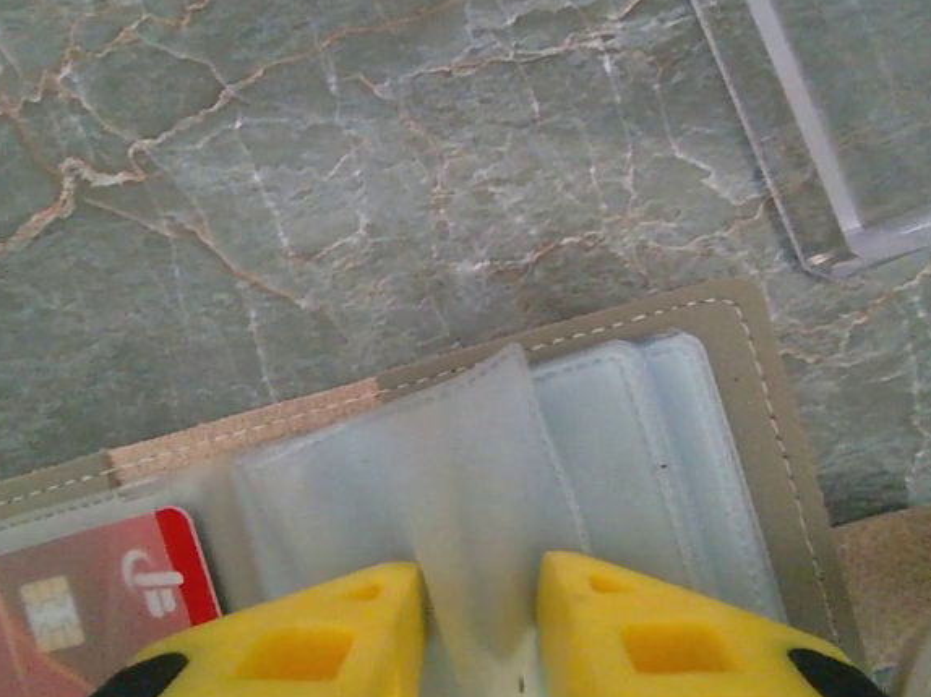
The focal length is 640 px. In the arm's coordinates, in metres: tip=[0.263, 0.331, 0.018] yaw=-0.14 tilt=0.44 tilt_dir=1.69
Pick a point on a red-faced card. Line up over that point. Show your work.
Red-faced card: at (55, 613)
Where the gripper would land: (484, 583)
Error right in the image ≈ -0.065 m
Error up in the image ≈ -0.005 m
Image right, in the arm's axes = (cos(yaw), sin(yaw)) = (cos(-0.14), sin(-0.14)) = (0.990, -0.140)
Image up, in the arm's axes = (-sin(yaw), cos(yaw)) = (0.140, 0.990)
Move = error right × image right + error up × image up = -0.065 × (0.990, -0.140) + (-0.005) × (0.140, 0.990) = (-0.065, 0.004) m
New position = tip + move = (0.263, 0.331) + (-0.065, 0.004) = (0.198, 0.335) m
Distance to move = √((-0.065)² + 0.004²) = 0.065 m
Lined up already (within 0.02 m)? 0.065 ≥ 0.02, so no
